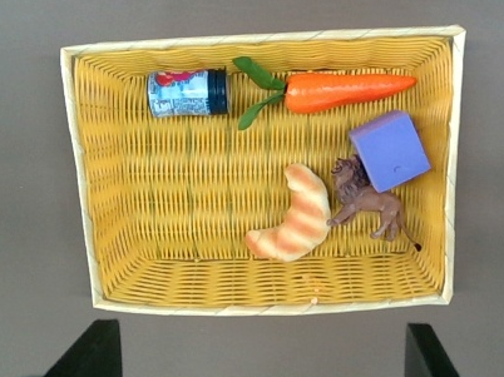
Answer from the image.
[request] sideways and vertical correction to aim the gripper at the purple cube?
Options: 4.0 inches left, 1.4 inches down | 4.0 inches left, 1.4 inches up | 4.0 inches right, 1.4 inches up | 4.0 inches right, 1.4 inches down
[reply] 4.0 inches right, 1.4 inches up
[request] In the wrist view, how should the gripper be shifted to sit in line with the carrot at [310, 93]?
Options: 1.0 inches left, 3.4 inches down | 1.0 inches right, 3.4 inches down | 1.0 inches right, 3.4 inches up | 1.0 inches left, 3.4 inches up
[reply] 1.0 inches right, 3.4 inches up
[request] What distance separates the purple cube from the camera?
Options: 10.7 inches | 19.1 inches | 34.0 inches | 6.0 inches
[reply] 19.1 inches
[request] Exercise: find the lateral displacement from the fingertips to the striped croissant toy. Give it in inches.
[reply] 0.7 inches right
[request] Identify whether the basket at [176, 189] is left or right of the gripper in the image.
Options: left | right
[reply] left
